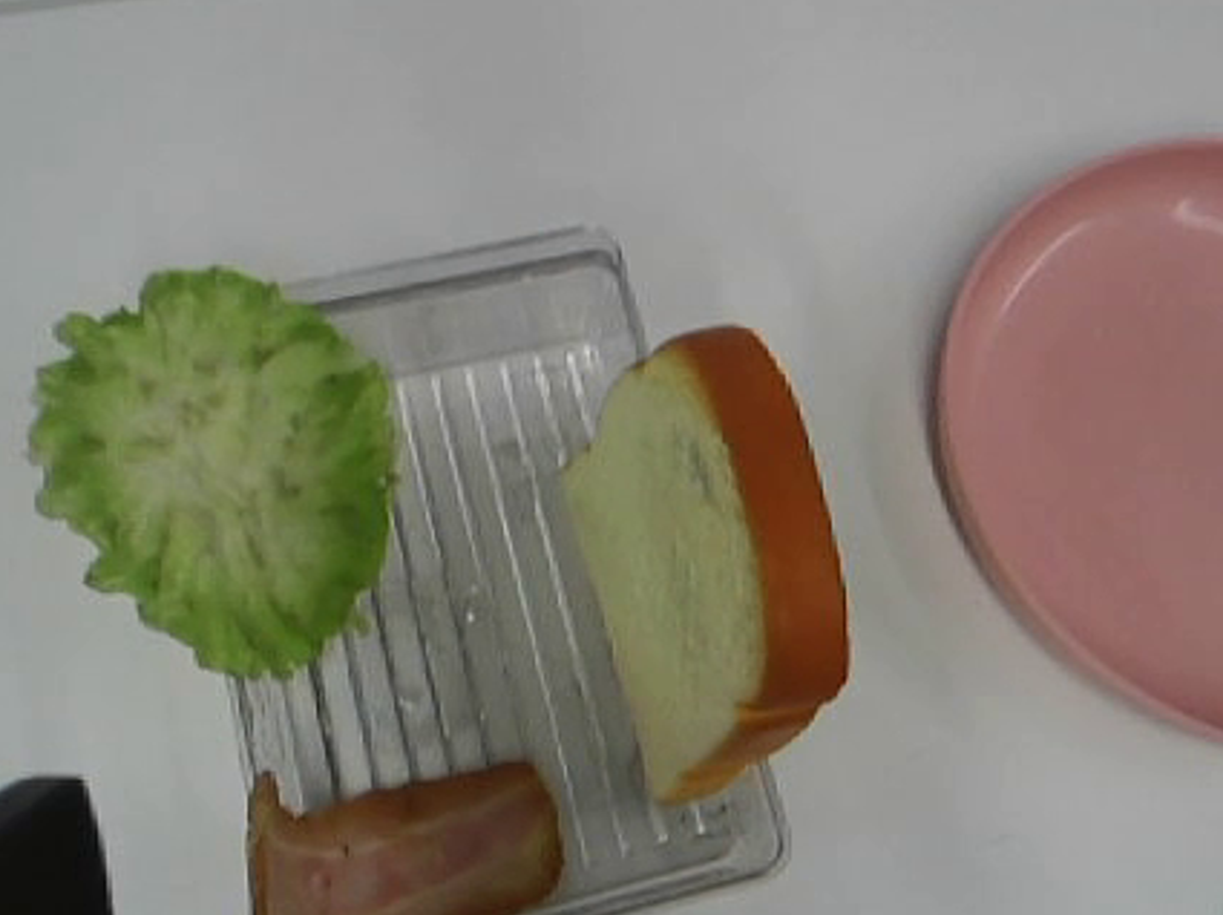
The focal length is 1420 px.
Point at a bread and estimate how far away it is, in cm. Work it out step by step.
Position in the image: (697, 513)
Edges: (654, 353), (767, 755)
Size in pixels = √((767 - 654)² + (755 - 353)²) = 418 px
Physical size ≈ 10.0 cm
Depth = focal length × physical size / size in pixels = 1420 × 10.0 / 418 = 34.0 cm
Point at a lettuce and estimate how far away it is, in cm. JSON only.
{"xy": [211, 435], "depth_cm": 38.8}
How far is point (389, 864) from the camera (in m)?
0.400
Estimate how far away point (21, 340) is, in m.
0.445
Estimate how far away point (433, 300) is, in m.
0.423
